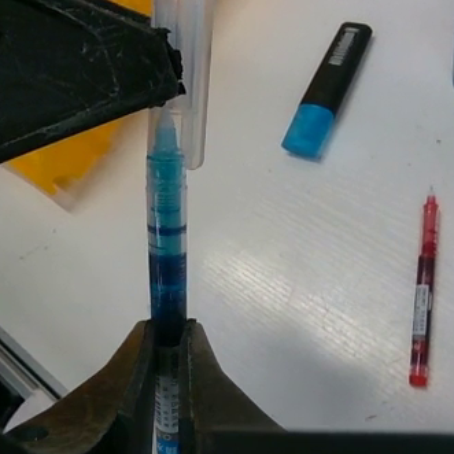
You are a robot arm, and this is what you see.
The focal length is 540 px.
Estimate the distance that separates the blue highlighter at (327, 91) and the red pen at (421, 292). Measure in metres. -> 0.153 metres.
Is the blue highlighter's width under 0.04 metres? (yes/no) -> Yes.
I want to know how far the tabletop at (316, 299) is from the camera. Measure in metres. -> 0.342 metres.
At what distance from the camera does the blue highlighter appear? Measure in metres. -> 0.369 metres.
